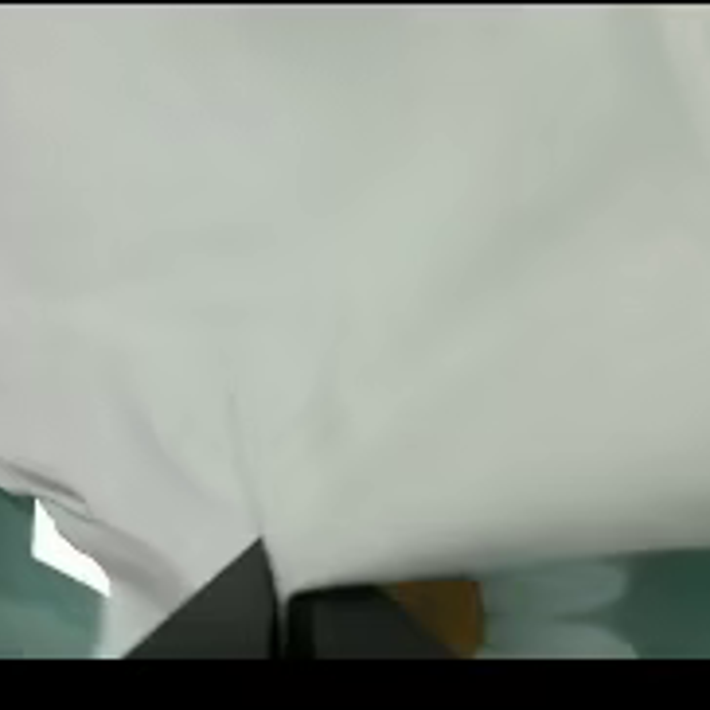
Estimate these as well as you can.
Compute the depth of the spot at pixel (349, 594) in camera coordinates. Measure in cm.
It's about 15.5 cm away.

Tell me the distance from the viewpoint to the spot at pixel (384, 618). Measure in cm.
Somewhere near 14.6 cm.

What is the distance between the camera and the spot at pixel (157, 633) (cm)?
That's 13.6 cm.

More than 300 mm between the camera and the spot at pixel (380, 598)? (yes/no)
no

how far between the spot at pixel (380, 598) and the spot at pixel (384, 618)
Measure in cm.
Straight line: 0.9 cm.

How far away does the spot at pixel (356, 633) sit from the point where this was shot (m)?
0.139 m, roughly.

